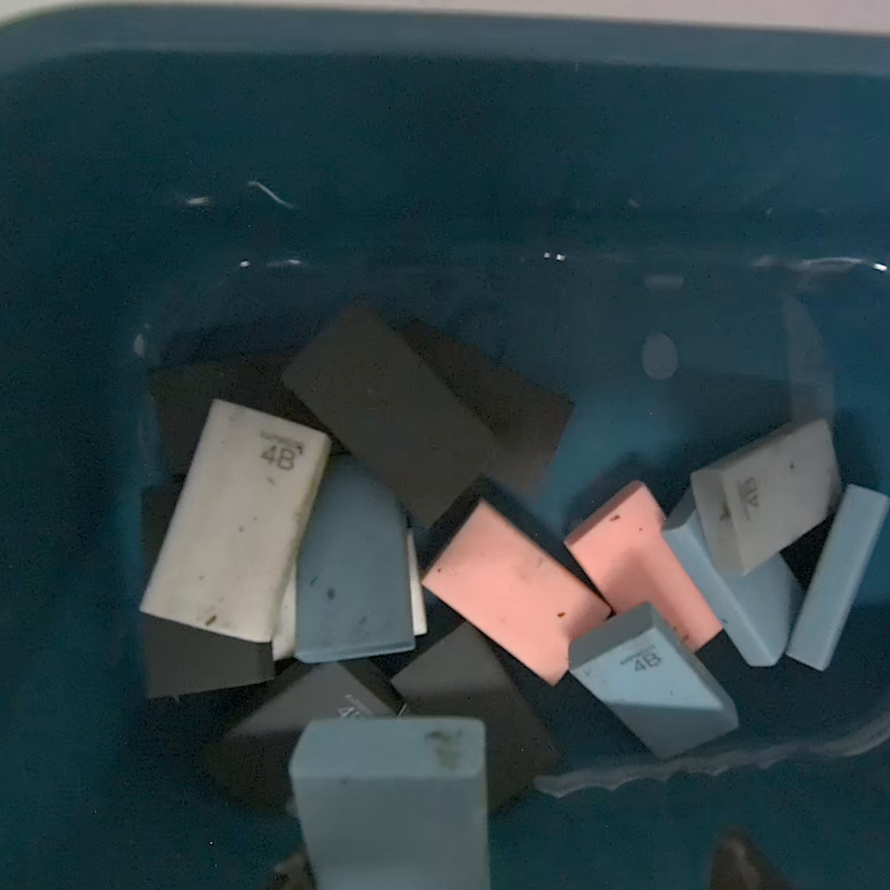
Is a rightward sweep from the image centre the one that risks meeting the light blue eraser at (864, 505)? yes
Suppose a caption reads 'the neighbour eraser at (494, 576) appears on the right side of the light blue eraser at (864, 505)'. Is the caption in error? yes
